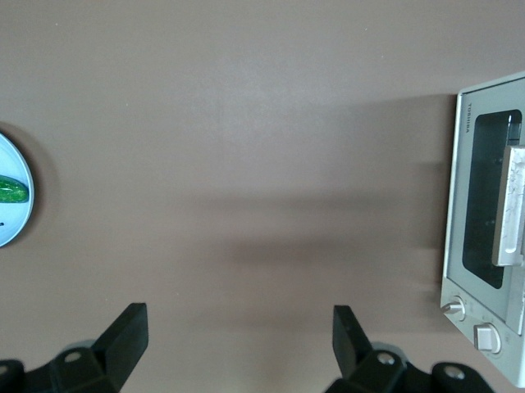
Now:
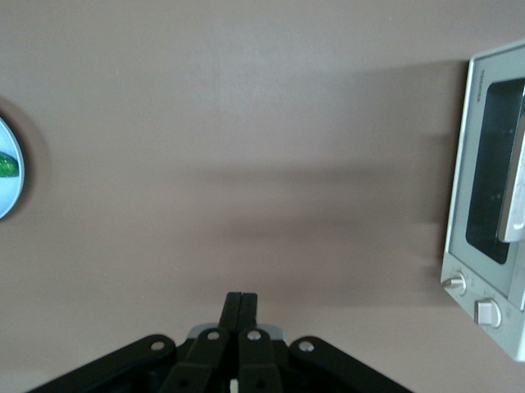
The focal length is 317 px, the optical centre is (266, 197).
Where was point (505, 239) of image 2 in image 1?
[499, 263]
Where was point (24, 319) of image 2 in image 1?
[22, 346]
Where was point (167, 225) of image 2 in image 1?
[170, 250]
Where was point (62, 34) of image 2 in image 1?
[78, 70]
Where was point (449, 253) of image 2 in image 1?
[447, 278]
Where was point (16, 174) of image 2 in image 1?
[26, 200]
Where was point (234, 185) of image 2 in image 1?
[236, 211]
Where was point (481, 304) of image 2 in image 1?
[480, 330]
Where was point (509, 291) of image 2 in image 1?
[506, 316]
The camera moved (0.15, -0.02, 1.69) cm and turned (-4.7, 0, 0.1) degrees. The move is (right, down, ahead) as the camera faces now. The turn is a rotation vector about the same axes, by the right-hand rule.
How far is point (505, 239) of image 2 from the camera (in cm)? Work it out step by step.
In image 1: (499, 263)
Lens distortion: small
Corrected for the turn = (499, 263) rotated by (4.7, 0, -0.1) degrees = (496, 236)
Parallax in x = 496 - 505 = -9 px, too small to triangulate
Depth by eye: about 33.7 cm
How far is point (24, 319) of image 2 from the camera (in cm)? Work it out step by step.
In image 1: (22, 346)
Lens distortion: small
Corrected for the turn = (22, 346) rotated by (4.7, 0, -0.1) degrees = (31, 316)
Parallax in x = 31 - 24 = 7 px, too small to triangulate
Depth by eye: about 60.0 cm
